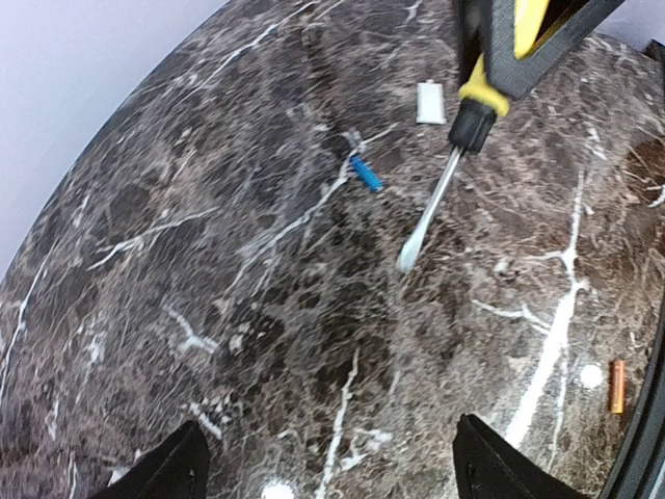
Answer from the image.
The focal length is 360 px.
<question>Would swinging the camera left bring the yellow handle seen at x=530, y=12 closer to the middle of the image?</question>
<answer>no</answer>
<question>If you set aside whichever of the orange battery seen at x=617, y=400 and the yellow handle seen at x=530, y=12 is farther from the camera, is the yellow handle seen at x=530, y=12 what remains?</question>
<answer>yes</answer>
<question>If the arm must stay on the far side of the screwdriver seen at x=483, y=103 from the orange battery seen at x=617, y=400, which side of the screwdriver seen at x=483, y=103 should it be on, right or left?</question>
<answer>left</answer>
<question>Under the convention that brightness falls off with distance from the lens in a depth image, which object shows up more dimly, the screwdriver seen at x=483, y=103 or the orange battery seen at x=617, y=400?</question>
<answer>the orange battery</answer>
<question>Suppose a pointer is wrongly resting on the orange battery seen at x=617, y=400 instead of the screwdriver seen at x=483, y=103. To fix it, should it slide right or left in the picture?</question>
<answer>left</answer>
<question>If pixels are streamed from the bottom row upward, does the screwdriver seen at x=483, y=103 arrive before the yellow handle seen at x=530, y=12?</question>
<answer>yes</answer>
